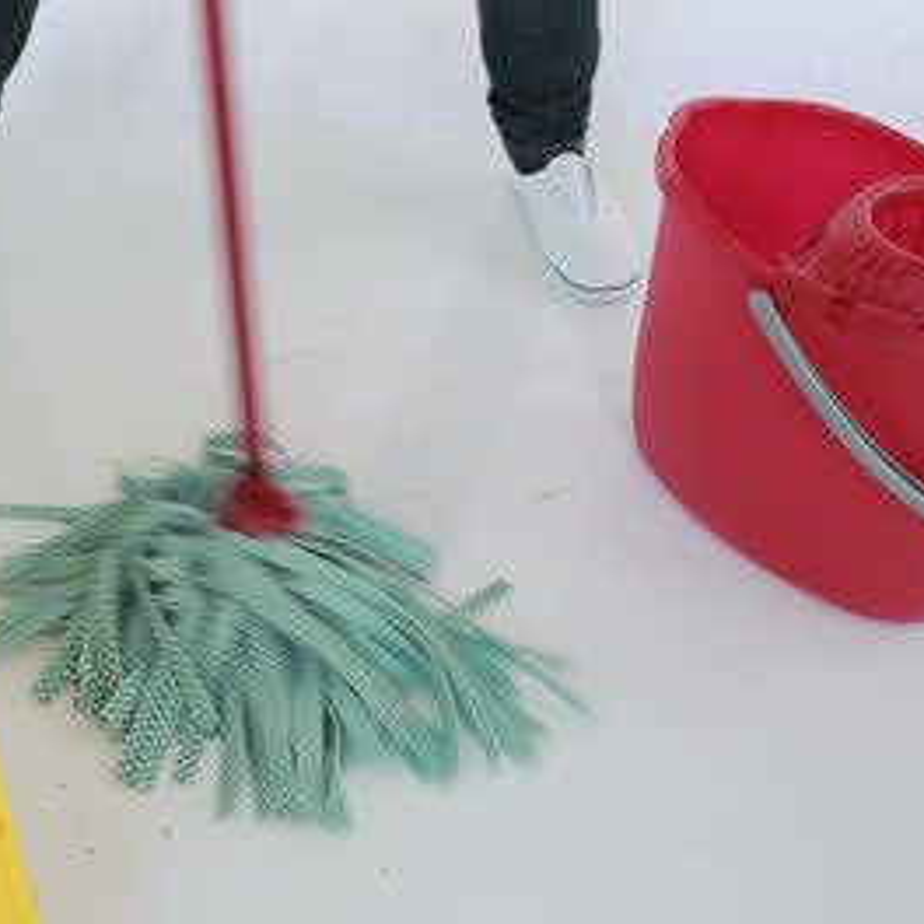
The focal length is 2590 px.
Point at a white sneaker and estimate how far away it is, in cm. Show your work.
Pixel: (579, 229)
Edge pixels: (544, 169), (621, 299)
Size in the image = √((621 - 544)² + (299 - 169)²) = 151 px
Actual size ≈ 13.1 cm
Depth = focal length · actual size / size in the image = 2590 · 13.1 / 151 = 224.7 cm
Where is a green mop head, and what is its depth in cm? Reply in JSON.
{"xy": [264, 642], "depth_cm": 181.1}
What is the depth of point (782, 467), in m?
1.874
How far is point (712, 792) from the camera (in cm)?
176.2
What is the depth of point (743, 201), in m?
2.044
